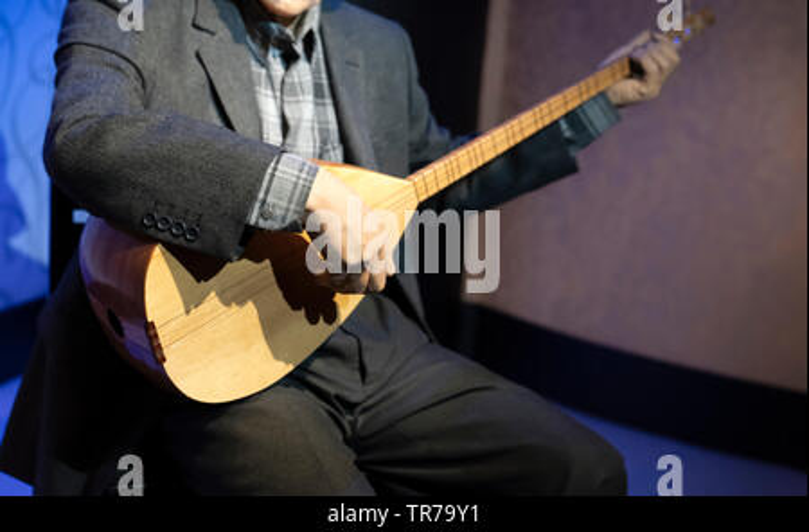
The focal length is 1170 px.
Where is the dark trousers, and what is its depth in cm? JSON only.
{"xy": [391, 432], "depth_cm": 149.4}
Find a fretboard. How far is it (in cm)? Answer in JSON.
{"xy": [513, 132], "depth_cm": 162.8}
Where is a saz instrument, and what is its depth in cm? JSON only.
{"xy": [274, 281], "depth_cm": 139.4}
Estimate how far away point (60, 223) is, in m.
1.574
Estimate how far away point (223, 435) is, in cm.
136.6
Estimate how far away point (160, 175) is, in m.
1.278
